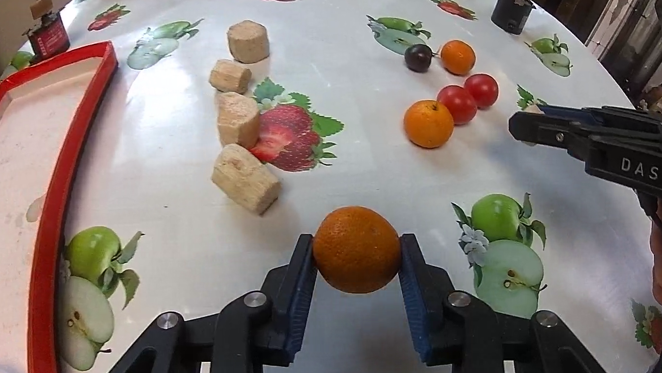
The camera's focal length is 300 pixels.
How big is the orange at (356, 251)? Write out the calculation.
Actual span ≈ 3.4 cm
Edges: (356, 206), (356, 293)
Span in the image = 293 - 206 = 87 px
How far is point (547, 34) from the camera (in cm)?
39.8
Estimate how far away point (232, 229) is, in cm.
15.5
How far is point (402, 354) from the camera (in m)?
0.129
